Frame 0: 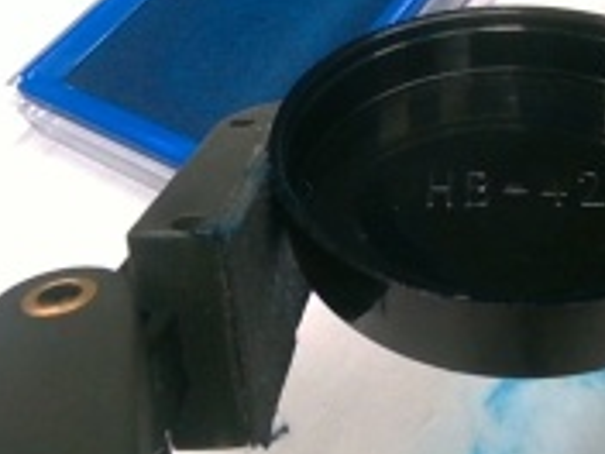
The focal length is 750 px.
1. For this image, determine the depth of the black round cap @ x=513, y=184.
0.084 meters
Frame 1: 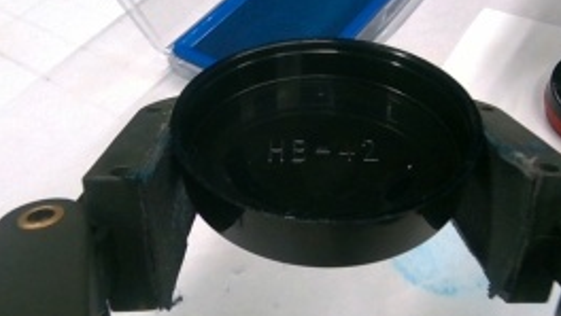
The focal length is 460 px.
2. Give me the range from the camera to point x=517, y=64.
0.226 meters
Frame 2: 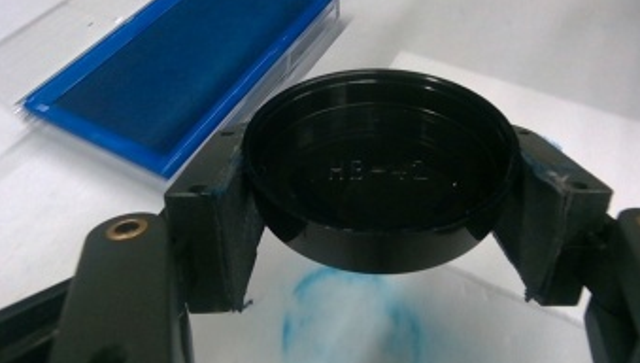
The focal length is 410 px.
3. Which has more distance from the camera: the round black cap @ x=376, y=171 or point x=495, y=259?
Point x=495, y=259
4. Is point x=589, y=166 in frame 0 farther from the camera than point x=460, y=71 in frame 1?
No
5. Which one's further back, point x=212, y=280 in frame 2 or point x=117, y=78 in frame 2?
Point x=117, y=78 in frame 2
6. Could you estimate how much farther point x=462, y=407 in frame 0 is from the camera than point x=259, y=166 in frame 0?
0.066 meters
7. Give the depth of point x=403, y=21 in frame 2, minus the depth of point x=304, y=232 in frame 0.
0.157 meters
